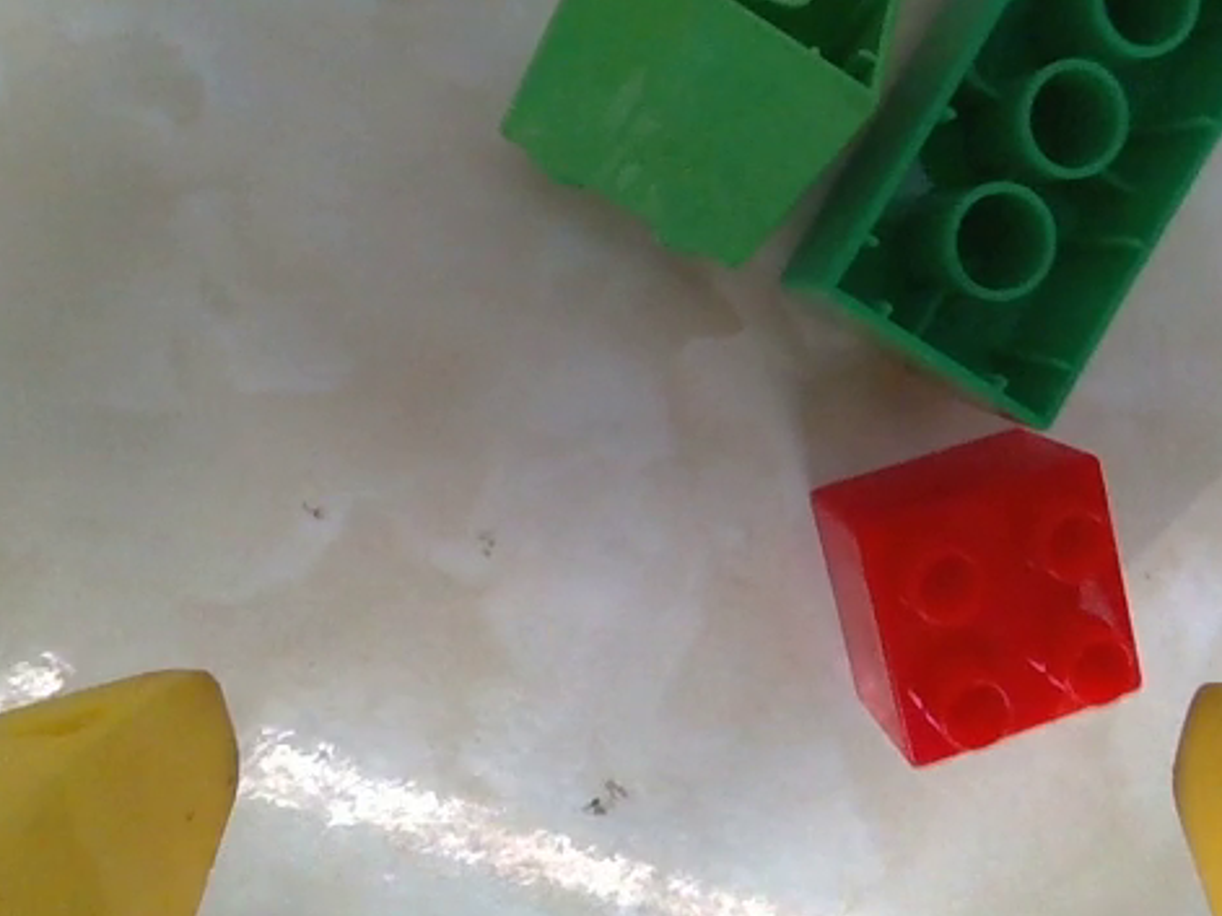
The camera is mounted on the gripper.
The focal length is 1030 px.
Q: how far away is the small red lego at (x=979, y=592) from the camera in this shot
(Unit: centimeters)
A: 11.7cm
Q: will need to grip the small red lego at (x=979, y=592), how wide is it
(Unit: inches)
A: 1.4in
